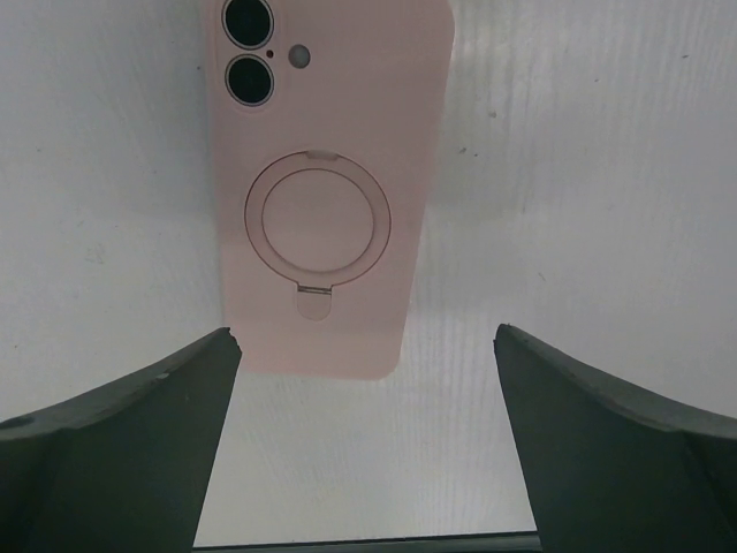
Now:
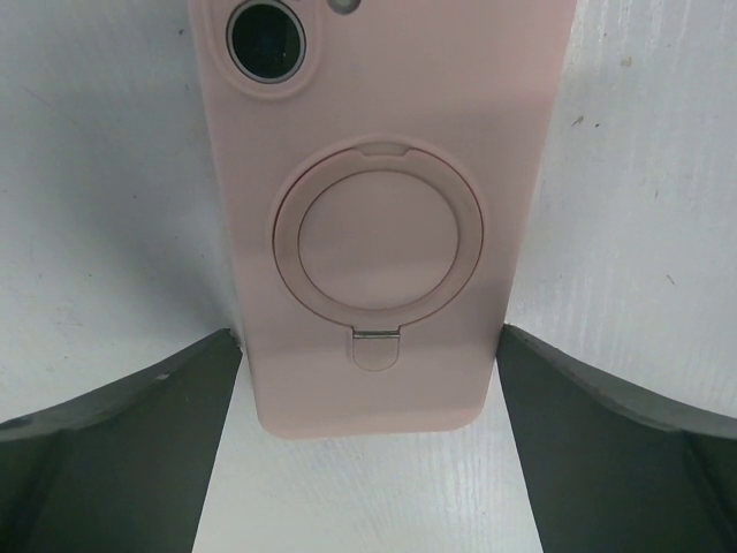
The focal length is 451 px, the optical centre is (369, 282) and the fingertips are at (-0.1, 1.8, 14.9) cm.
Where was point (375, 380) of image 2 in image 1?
[314, 327]
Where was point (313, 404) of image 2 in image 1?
[267, 341]
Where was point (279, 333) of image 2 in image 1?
[245, 279]
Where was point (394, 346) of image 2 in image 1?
[327, 301]
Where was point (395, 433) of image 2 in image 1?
[329, 377]
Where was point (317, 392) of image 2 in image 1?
[270, 331]
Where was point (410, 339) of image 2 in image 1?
[339, 297]
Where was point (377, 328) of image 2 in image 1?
[315, 285]
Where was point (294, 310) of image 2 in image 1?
[257, 264]
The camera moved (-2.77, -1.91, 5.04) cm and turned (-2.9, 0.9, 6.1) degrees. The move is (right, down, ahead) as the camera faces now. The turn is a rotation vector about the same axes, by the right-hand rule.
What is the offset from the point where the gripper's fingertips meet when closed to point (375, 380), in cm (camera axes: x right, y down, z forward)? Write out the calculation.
Same point in image 1: (314, 327)
Lens distortion: small
Corrected for the turn = (314, 327) rotated by (2.9, -0.9, -6.1) degrees = (311, 310)
Parallax in y = 310 - 380 = -70 px
Pixels from centre = 310 - 282 = 28 px
Depth = (focal length × move down - pixels from centre × move ahead) / parallax = (451 × (-1.91) - 28 × 5.04) / (-70) = (-861.41 - 141.12) / (-70) = -1002.53 / (-70) = 14.3 cm
Right of the camera = (x - centre x) × depth / focal length = (375 - 369) × 14.3 / 451 = 0.2 cm
Down from the camera = (y - centre y) × depth / focal length = (380 - 282) × 14.3 / 451 = 3.1 cm
Offset = (right, down, depth) - fingertips = (0.2, 3.1, 14.3) - (-0.1, 1.8, 14.9) = (0.3, 1.3, -0.6) cm
Would closing now pinch that exact spot? yes
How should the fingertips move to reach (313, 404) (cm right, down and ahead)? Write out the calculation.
Same point in image 1: (267, 341)
Lens distortion: small
Corrected for the turn = (267, 341) rotated by (2.9, -0.9, -6.1) degrees = (266, 329)
Parallax in y = 329 - 404 = -75 px
Pixels from centre = 329 - 282 = 47 px
Depth = (focal length × move down - pixels from centre × move ahead) / parallax = (451 × (-1.91) - 47 × 5.04) / (-75) = (-861.41 - 236.88) / (-75) = -1098.29 / (-75) = 14.6 cm
Right of the camera = (x - centre x) × depth / focal length = (313 - 369) × 14.6 / 451 = -1.8 cm
Down from the camera = (y - centre y) × depth / focal length = (404 - 282) × 14.6 / 451 = 3.9 cm
Offset = (right, down, depth) - fingertips = (-1.8, 3.9, 14.6) - (-0.1, 1.8, 14.9) = (-1.7, 2.1, -0.3) cm
Would closing now pinch that exact spot? maybe
